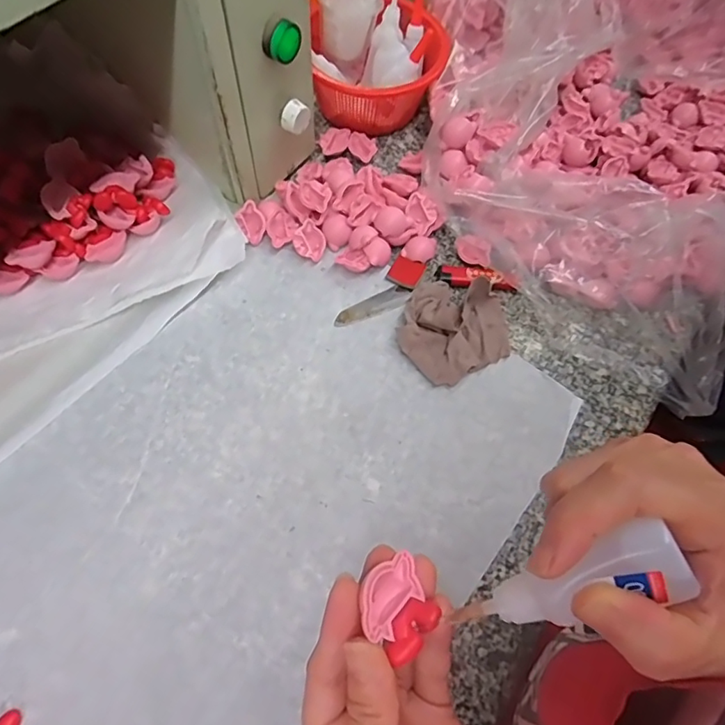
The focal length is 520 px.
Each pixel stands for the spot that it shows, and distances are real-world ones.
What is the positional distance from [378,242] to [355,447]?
0.184 m

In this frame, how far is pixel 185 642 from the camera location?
34.2 cm

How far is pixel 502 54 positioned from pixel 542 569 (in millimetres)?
527

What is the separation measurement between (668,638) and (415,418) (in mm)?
267

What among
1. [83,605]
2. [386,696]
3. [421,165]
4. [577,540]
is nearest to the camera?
[577,540]

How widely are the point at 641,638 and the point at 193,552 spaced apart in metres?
0.296

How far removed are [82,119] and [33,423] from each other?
0.286m

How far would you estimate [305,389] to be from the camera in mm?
426

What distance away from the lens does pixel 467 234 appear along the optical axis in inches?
19.20

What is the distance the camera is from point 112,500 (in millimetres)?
377

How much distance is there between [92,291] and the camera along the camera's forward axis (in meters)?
0.419

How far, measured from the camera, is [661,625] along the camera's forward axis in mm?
162

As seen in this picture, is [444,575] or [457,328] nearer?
[444,575]

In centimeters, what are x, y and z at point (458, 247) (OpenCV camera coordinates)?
(8.9, -10.8, 48.4)

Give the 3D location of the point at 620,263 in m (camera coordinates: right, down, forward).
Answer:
(0.232, -0.089, 0.466)

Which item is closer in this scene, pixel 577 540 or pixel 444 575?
pixel 577 540

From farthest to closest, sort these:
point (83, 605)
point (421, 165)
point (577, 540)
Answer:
point (421, 165)
point (83, 605)
point (577, 540)

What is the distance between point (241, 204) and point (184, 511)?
0.274m

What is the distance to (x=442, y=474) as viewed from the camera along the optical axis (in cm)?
40.0

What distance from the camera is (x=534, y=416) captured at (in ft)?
1.404

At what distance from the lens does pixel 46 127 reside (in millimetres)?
496

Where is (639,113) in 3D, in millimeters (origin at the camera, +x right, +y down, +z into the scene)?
(303, -272, 567)

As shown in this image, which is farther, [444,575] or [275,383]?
[275,383]
